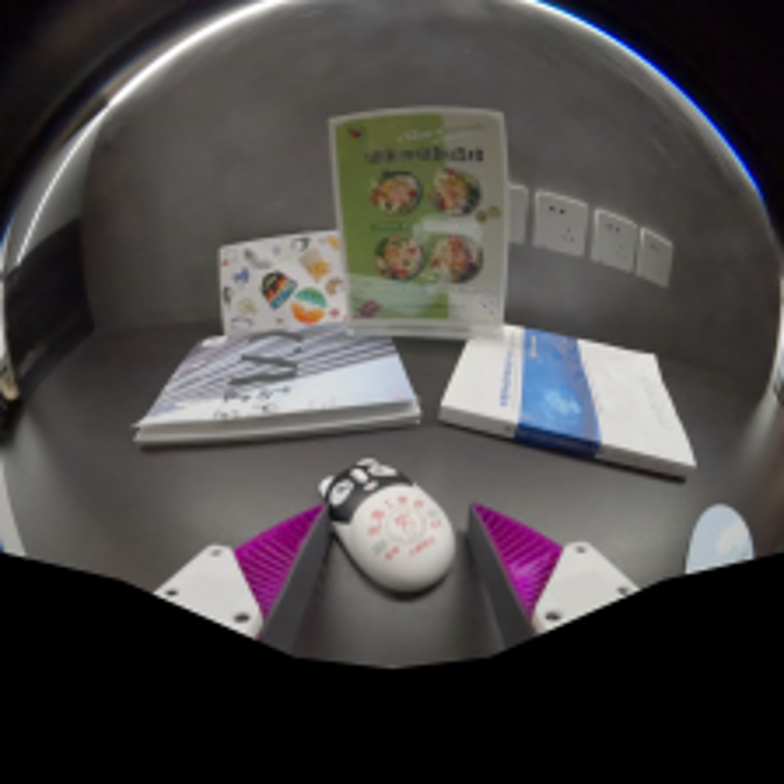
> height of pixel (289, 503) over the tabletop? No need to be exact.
0.00 m
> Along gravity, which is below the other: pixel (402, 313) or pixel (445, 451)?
Pixel (445, 451)
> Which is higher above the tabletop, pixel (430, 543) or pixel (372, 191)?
Pixel (372, 191)
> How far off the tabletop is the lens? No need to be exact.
0.19 m
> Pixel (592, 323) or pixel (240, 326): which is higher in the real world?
Pixel (592, 323)
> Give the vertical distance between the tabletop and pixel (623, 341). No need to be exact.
0.02 m
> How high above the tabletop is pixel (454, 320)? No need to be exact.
0.04 m
